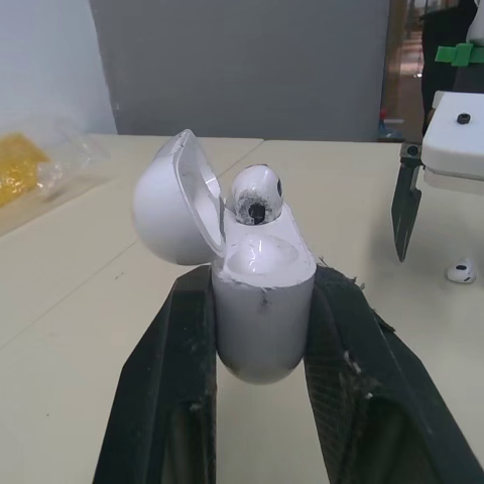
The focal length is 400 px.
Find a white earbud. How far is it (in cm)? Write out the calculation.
Location: (460, 272)
Edges: (447, 271), (474, 271)
Apparent size = 474 − 447 = 27 px
True size ≈ 1.8 cm
Depth = focal length × true size ÷ apparent size = 400 × 1.8 ÷ 27 = 26.7 cm
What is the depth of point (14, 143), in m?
0.553
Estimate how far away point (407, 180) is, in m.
0.248
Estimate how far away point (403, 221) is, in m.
0.264
